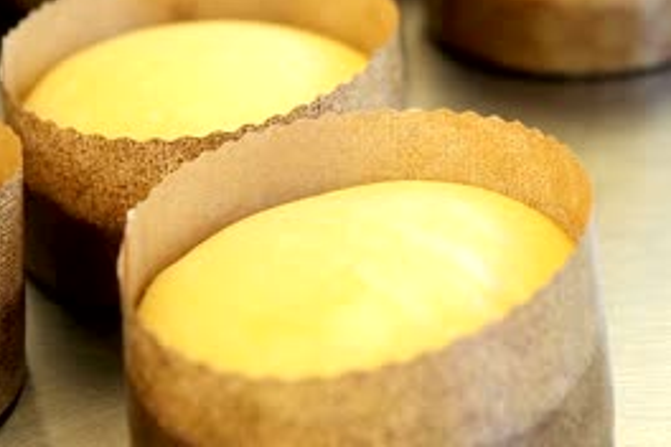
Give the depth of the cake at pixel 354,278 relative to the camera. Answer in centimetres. 82.6
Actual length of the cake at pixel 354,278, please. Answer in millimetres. 153
